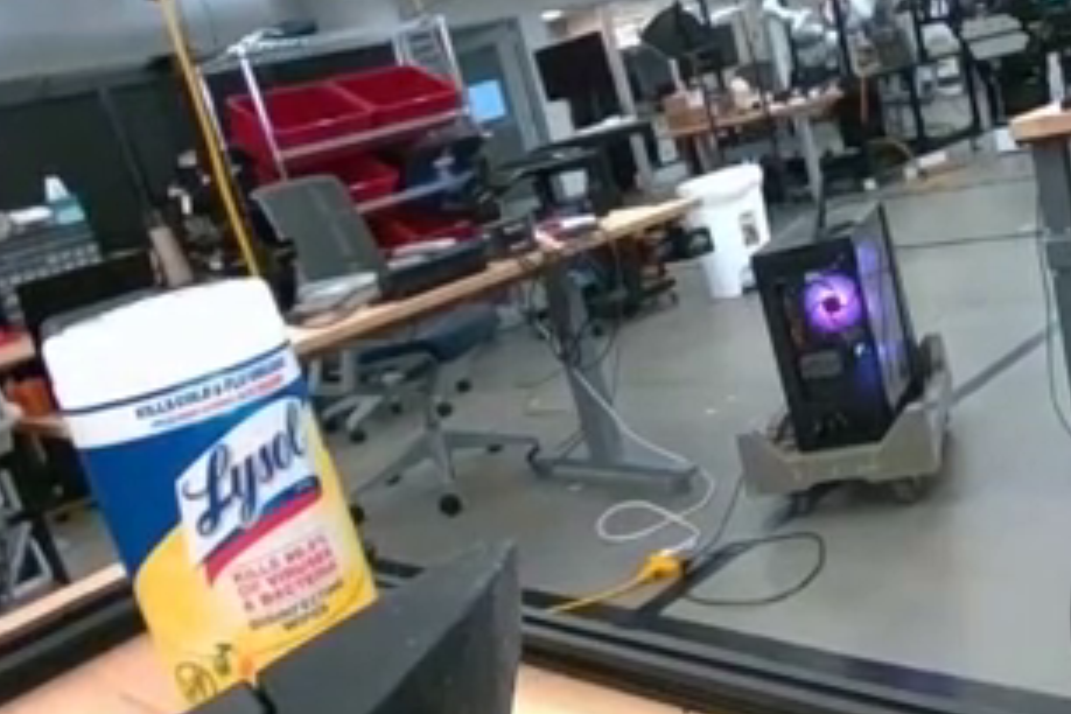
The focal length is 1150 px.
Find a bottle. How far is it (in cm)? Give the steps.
Location: (215, 495)
Opposite edges: (105, 525), (318, 437)
Apparent span = √((318 − 105)² + (525 − 437)²) = 230 px
Actual span ≈ 10.2 cm
Distance = focal length × actual span / apparent span = 1150 × 10.2 / 230 = 51.0 cm
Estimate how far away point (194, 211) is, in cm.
429.8
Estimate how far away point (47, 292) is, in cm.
211.3
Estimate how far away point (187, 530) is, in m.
0.51
